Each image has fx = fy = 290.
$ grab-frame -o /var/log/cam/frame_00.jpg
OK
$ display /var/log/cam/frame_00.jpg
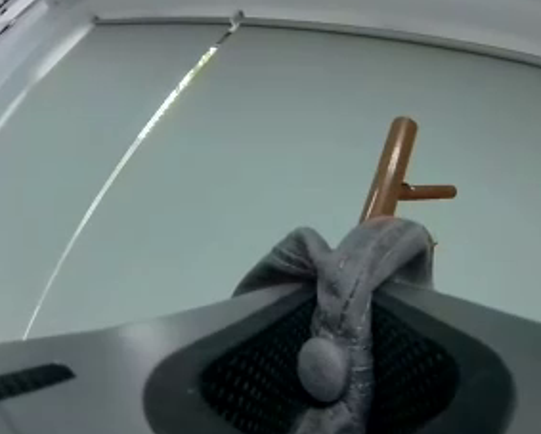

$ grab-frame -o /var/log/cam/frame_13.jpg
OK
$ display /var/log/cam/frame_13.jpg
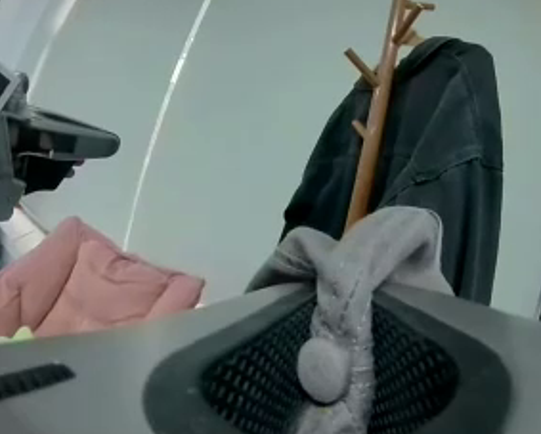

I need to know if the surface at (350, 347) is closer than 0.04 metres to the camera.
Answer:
no
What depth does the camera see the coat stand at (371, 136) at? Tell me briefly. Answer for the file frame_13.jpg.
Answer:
0.496 metres from the camera.
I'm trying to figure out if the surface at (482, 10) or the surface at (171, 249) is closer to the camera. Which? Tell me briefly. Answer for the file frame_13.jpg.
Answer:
The surface at (482, 10), by the look of it.
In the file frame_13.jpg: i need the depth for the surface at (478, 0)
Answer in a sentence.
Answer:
I'd estimate 0.758 metres.
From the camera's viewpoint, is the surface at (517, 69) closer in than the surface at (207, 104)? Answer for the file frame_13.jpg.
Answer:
yes
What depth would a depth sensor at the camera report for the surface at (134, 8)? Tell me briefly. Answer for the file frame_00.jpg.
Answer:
About 1.847 metres.
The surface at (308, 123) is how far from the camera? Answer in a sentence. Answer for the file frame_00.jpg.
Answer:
I'd estimate 0.979 metres.
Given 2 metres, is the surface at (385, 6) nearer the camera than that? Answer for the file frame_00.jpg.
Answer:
yes
